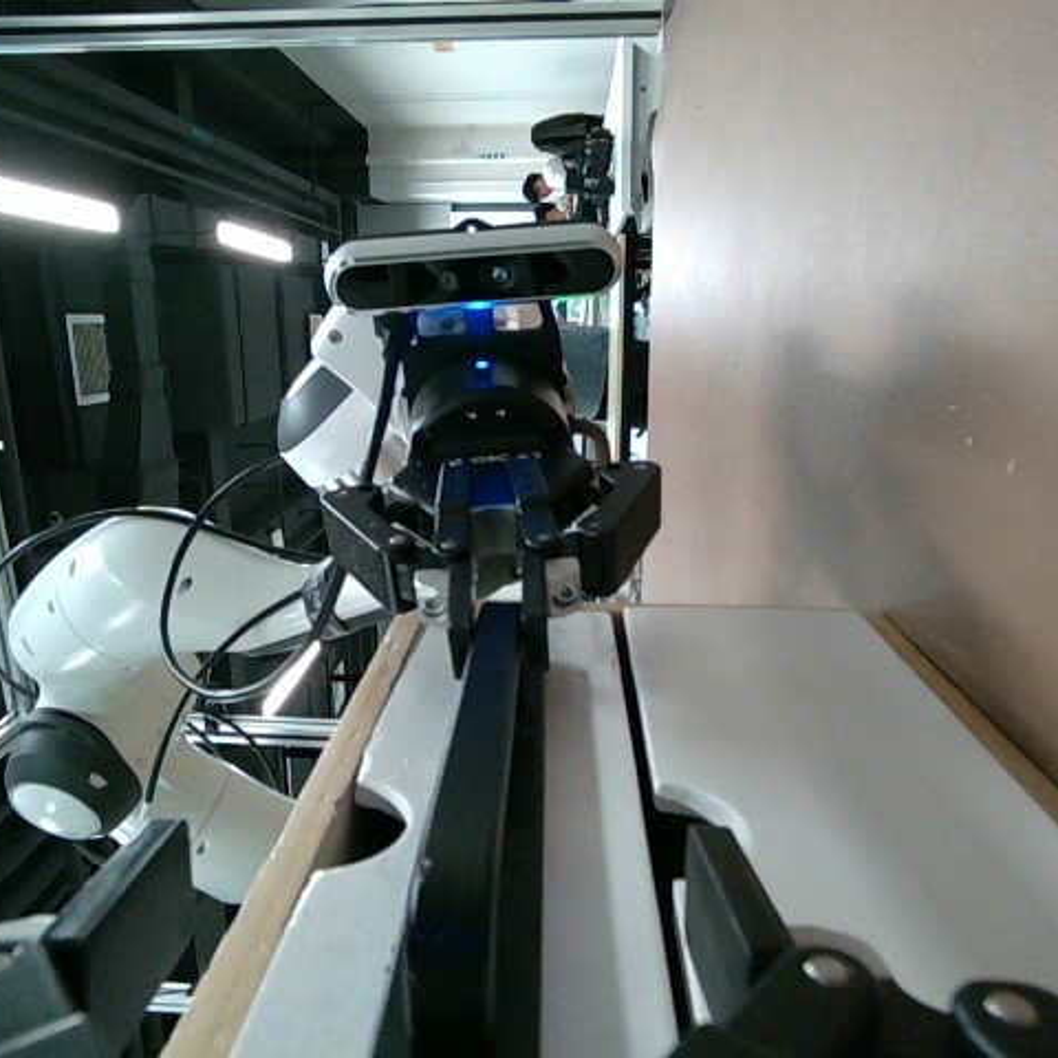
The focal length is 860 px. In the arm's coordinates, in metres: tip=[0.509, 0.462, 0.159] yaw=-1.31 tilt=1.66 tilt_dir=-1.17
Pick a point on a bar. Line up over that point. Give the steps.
Bar: at (479, 774)
Going straight down, the gripper lands at: (502, 845)
Offset right in the picture ≈ 0.015 m (measured parallel to the ground, though from here the point appears left of the landing spot)
Offset up in the picture ≈ -0.006 m (measured parallel to the ground, though from here the point appears above the landing spot)
Picture right, in the arm's axes = (cos(yaw), sin(yaw)) = (cos(-1.31), sin(-1.31)) = (0.258, -0.966)
Picture up, in the arm's axes = (-sin(yaw), cos(yaw)) = (0.966, 0.258)
Move = offset right × picture right + offset up × picture up = 0.015 × (0.258, -0.966) + (-0.006) × (0.966, 0.258) = (-0.002, -0.016) m
New position = tip + move = (0.509, 0.462) + (-0.002, -0.016) = (0.507, 0.446) m
Length of the move = √((-0.002)² + (-0.016)²) = 0.016 m
Lined up to begin with (within 0.02 m)? 0.016 < 0.02, so yes
